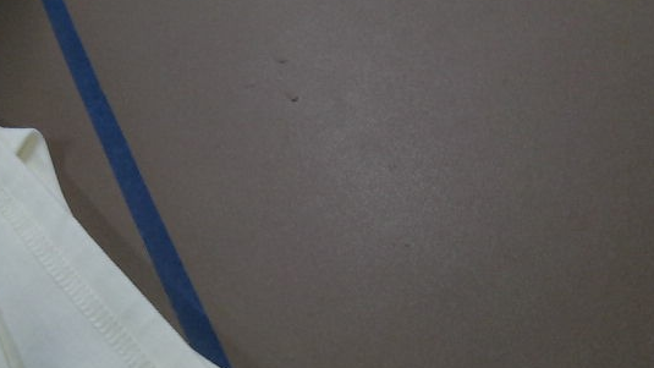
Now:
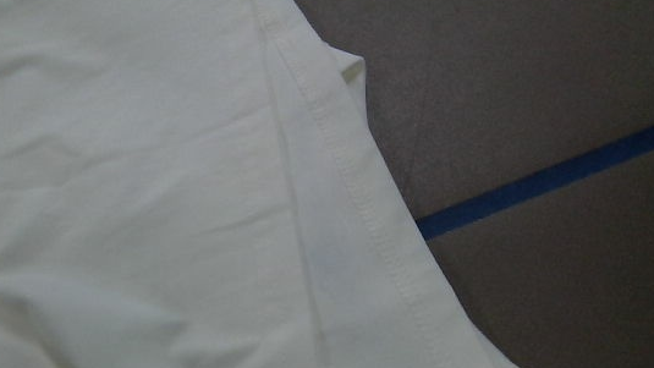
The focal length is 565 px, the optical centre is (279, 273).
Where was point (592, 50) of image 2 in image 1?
out of view
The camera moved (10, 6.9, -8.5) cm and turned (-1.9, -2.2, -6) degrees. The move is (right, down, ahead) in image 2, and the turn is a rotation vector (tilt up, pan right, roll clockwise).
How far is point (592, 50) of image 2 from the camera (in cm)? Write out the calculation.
Match in image 1: out of view, so can't triangulate
Depth by eye ≈ 25.4 cm
